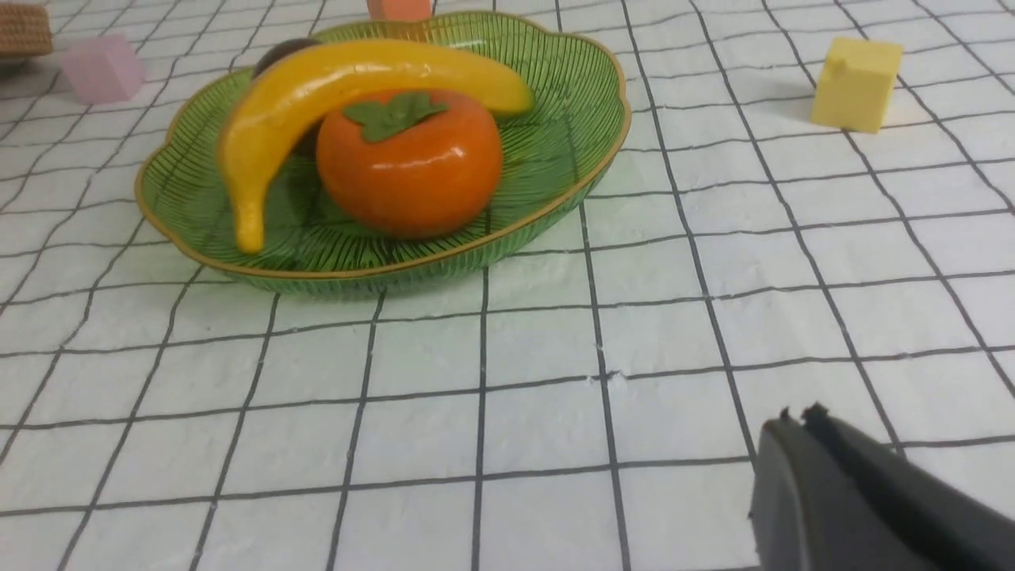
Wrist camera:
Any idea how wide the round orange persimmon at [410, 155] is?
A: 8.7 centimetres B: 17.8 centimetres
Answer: A
